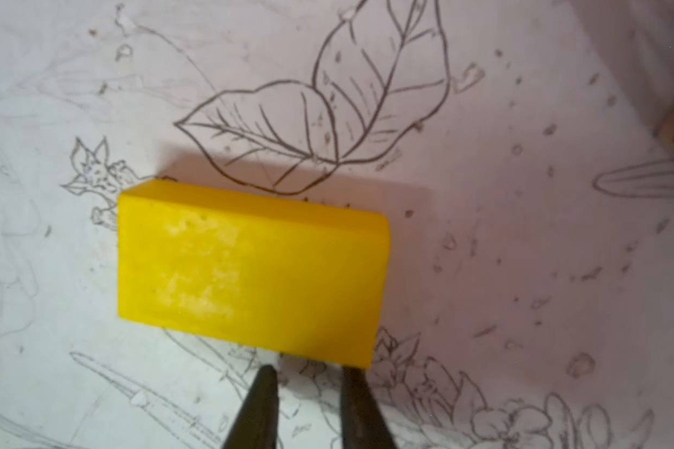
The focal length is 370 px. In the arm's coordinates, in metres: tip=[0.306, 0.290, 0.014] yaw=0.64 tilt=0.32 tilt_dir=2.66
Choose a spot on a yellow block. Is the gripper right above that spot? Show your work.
Yellow block: at (264, 272)
Going straight down, the gripper lands at: (312, 372)
Error right in the picture ≈ -0.008 m
Error up in the picture ≈ 0.035 m
Picture right, in the arm's axes = (cos(yaw), sin(yaw)) = (cos(0.64), sin(0.64)) = (0.802, 0.597)
Picture up, in the arm's axes = (-sin(yaw), cos(yaw)) = (-0.597, 0.802)
Move = error right * picture right + error up * picture up = -0.008 * (0.802, 0.597) + 0.035 * (-0.597, 0.802) = (-0.027, 0.023) m
Goal = tip + move = (0.306, 0.290) + (-0.027, 0.023) = (0.279, 0.313) m
Distance to move = sqrt((-0.027)^2 + 0.023^2) = 0.035 m
Lined up (within 0.02 m)? 0.035 >= 0.02, so no
